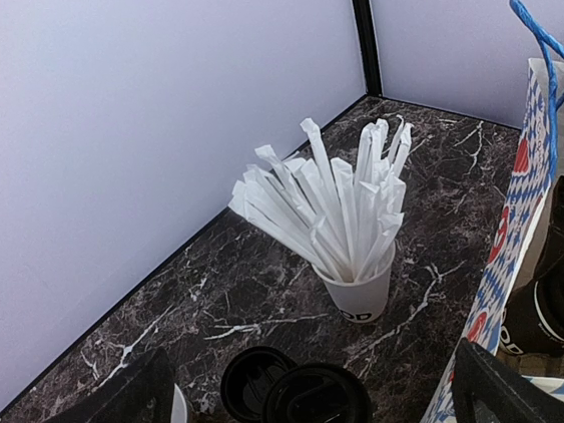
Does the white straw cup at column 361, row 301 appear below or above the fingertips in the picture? above
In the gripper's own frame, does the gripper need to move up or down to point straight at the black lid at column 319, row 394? down
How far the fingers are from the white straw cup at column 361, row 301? 26.7 cm
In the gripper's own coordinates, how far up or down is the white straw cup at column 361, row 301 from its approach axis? 16.2 cm down
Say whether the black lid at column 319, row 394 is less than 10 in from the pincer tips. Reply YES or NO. YES
